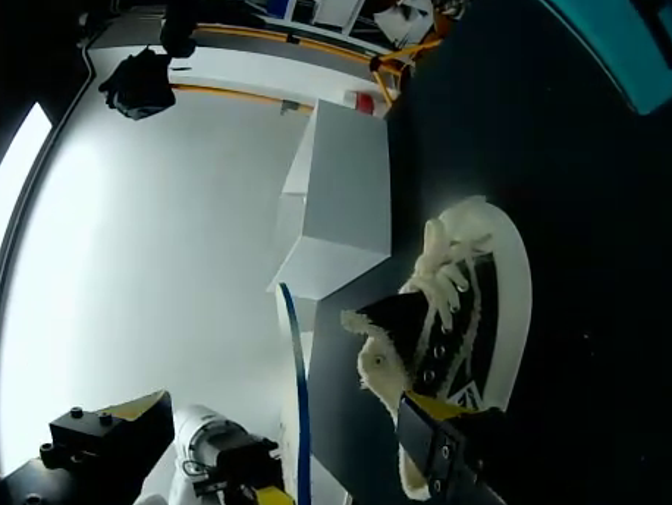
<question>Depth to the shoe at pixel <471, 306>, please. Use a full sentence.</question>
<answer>The range from the camera to the shoe at pixel <471, 306> is 0.207 metres.</answer>
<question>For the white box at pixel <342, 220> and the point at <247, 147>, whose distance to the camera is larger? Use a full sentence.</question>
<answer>Checking the white box at pixel <342, 220> against the point at <247, 147>, the farther from the camera turns out to be the point at <247, 147>.</answer>
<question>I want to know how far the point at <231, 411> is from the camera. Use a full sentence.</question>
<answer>The camera is separated from the point at <231, 411> by 1.382 metres.</answer>
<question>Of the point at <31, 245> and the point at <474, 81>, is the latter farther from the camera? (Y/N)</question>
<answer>N</answer>
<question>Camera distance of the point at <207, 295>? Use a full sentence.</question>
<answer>The camera is separated from the point at <207, 295> by 1.507 metres.</answer>
